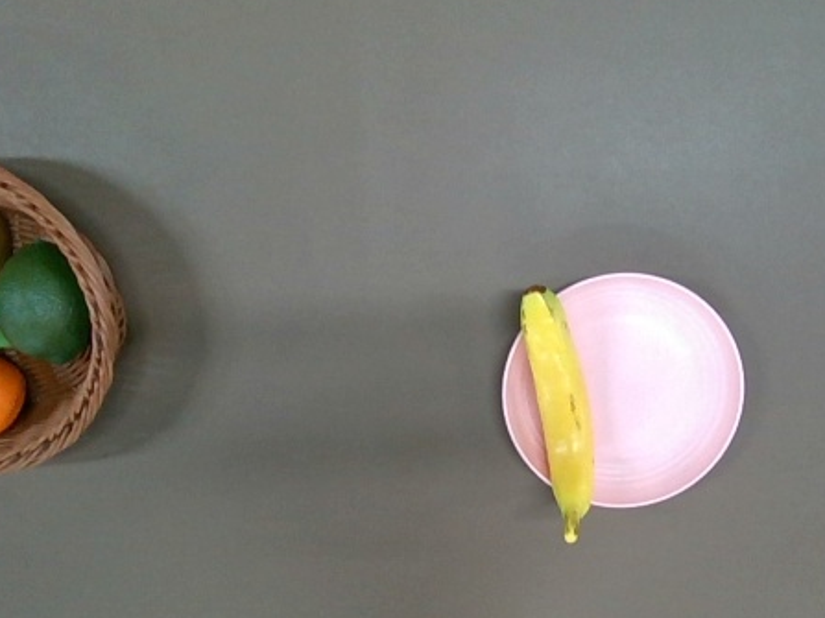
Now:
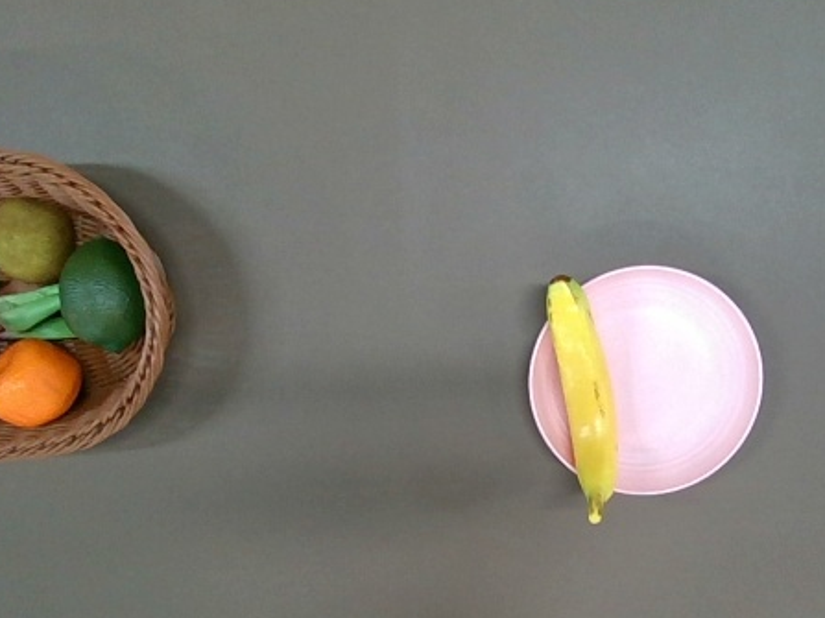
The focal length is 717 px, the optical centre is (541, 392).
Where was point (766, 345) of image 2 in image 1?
[748, 353]
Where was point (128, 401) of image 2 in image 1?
[76, 416]
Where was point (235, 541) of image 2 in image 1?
[198, 554]
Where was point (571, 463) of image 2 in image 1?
[546, 476]
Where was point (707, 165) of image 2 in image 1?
[689, 165]
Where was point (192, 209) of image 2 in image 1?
[140, 208]
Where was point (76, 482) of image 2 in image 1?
[26, 495]
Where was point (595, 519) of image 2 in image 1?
[571, 538]
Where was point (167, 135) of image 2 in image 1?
[109, 128]
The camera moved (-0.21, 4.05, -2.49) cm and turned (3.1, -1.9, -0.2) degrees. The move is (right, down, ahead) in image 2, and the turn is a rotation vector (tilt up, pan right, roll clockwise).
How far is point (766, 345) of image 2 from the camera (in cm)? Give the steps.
In image 1: (748, 353)
Lens distortion: small
Corrected for the turn = (748, 353) rotated by (-3.1, 1.9, 0.2) degrees = (774, 392)
Parallax in y = 392 - 345 = 47 px
Pixels from centre = 392 - 392 = 0 px
Depth = (focal length * move down - pixels from centre * move ahead) / parallax = (717 * 4.05 - 0 * (-2.49)) / 47 = (2903.85 - 0) / 47 = 2903.85 / 47 = 61.8 cm
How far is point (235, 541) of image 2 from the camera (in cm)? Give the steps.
In image 1: (198, 554)
Lens distortion: small
Corrected for the turn = (198, 554) rotated by (-3.1, 1.9, 0.2) degrees = (222, 591)
Parallax in y = 591 - 541 = 50 px
Pixels from centre = 591 - 392 = 199 px
Depth = (focal length * move down - pixels from centre * move ahead) / parallax = (717 * 4.05 - 199 * (-2.49)) / 50 = (2903.85 - (-495.51)) / 50 = 3399.36 / 50 = 68.0 cm
